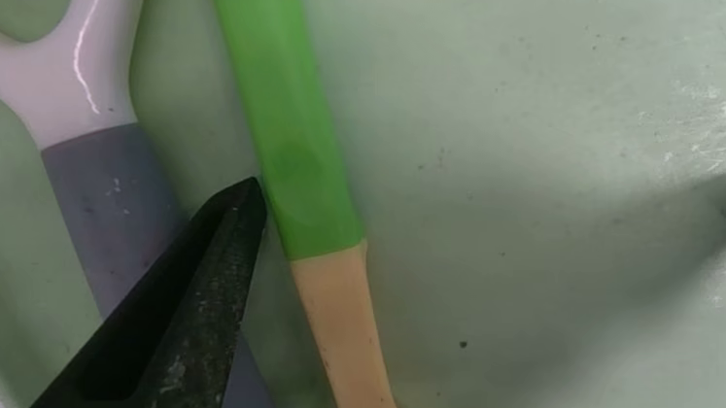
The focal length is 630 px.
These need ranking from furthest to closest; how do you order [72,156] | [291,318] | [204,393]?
[291,318], [72,156], [204,393]

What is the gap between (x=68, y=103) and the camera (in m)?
0.115

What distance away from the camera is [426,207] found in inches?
4.99

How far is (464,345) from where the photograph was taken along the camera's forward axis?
13.4cm

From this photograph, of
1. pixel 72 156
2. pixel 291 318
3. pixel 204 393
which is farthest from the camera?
pixel 291 318

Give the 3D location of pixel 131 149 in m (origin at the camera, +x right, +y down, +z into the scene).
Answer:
(-0.040, -0.010, 0.117)

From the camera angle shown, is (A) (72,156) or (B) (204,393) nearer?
(B) (204,393)

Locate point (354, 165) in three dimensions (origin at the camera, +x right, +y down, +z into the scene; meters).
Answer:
(-0.001, -0.008, 0.126)

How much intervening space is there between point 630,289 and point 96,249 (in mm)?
104

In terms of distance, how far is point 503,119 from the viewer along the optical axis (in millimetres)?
121

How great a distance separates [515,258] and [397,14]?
0.054 metres

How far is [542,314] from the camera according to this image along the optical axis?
0.130 metres

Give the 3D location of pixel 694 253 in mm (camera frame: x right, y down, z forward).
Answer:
(69, 10, 123)

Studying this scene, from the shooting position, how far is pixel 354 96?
12.3 cm

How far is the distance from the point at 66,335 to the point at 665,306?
129 mm

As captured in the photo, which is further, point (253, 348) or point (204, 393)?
point (253, 348)

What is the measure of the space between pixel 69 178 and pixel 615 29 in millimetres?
102

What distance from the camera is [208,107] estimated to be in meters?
0.127

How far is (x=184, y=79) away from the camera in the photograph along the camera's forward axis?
0.413 ft

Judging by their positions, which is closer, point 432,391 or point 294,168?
point 294,168

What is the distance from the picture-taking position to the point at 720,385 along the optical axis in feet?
0.425

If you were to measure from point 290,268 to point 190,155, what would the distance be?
3.0cm

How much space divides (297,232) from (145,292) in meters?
0.033
